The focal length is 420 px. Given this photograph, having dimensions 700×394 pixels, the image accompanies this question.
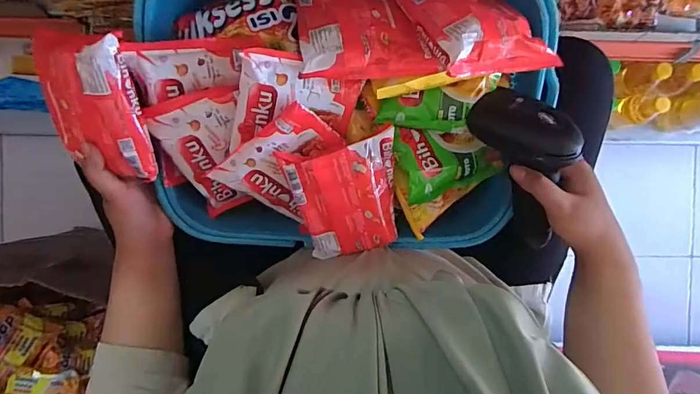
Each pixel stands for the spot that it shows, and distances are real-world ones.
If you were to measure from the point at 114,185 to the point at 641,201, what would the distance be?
1.36 meters

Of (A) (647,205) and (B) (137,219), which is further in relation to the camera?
(A) (647,205)

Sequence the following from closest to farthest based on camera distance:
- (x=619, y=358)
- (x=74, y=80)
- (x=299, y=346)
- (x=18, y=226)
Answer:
(x=299, y=346) < (x=74, y=80) < (x=619, y=358) < (x=18, y=226)

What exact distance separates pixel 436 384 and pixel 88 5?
0.60 meters

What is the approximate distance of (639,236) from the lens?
4.094 feet

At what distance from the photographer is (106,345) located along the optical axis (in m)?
0.41

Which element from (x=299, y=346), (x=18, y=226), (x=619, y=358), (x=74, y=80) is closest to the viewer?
(x=299, y=346)

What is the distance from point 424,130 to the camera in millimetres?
410

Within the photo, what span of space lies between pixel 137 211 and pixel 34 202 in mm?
1007

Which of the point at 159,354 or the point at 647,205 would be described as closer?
the point at 159,354

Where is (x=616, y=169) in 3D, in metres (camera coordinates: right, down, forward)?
(0.804, -0.083, 1.275)

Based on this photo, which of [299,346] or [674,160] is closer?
[299,346]

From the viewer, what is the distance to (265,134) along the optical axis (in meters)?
0.37

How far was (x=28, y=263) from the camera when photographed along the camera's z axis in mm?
686

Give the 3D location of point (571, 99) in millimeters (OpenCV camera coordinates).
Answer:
(277, -122, 525)

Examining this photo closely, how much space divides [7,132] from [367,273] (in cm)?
113.5

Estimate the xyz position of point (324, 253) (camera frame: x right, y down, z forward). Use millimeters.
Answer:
(-27, 59, 437)

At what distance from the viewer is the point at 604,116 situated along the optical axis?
20.37 inches

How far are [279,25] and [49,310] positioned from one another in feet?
2.66

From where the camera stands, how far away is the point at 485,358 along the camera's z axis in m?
0.25

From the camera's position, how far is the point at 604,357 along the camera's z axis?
0.39 meters

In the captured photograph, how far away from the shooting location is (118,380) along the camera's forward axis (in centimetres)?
39.9

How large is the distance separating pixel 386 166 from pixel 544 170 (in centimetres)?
13.8
